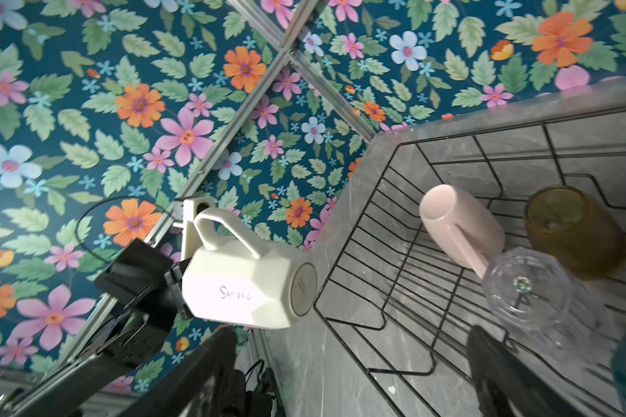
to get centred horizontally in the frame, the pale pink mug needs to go left.
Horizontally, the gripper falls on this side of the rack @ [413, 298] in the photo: left
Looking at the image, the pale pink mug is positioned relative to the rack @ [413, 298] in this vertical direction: up.
